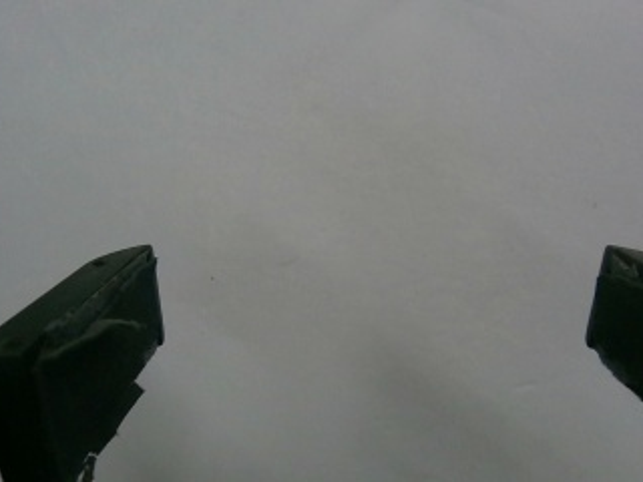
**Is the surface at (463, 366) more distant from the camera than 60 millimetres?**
yes

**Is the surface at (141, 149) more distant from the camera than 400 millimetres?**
no

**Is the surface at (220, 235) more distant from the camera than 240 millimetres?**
no

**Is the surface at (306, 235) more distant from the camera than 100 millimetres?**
yes

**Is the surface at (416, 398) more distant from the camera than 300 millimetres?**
no

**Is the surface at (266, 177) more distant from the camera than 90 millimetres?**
yes

